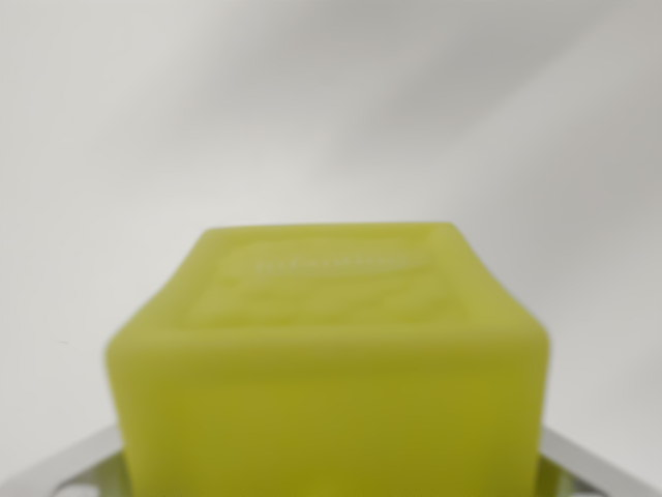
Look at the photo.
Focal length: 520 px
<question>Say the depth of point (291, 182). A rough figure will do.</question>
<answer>Roughly 31 cm.</answer>
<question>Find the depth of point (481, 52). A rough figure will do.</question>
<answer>Roughly 29 cm.</answer>
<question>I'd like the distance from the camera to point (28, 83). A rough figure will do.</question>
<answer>Roughly 29 cm.</answer>
